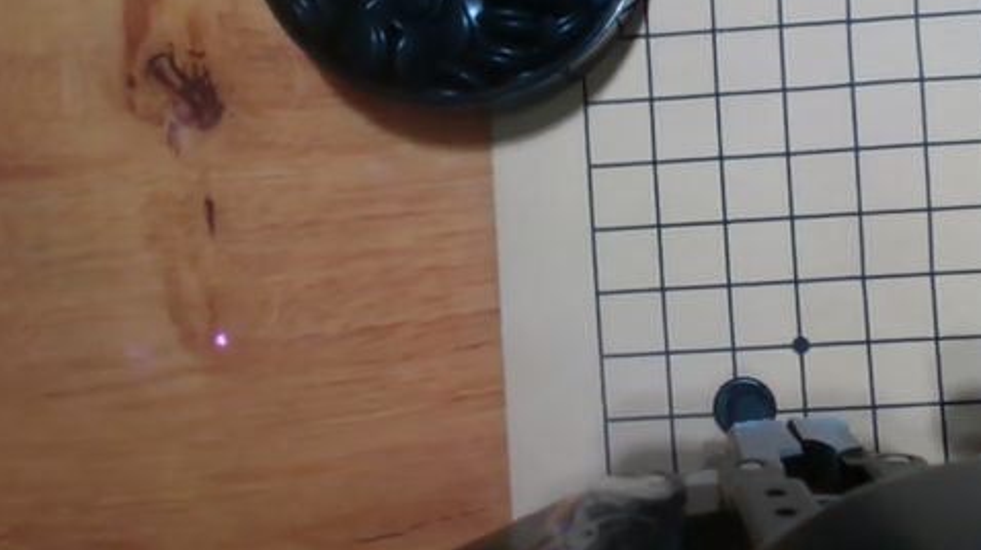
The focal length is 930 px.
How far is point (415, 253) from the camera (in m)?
0.335
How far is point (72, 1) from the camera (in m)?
0.341
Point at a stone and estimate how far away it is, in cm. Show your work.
Location: (741, 405)
Opposite edges: (713, 409), (773, 393)
Apparent size = √((773 - 713)² + (409 - 393)²) = 62 px
Actual size ≈ 2.2 cm
Depth = focal length × actual size / apparent size = 930 × 2.2 / 62 = 33.0 cm
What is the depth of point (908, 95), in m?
0.327
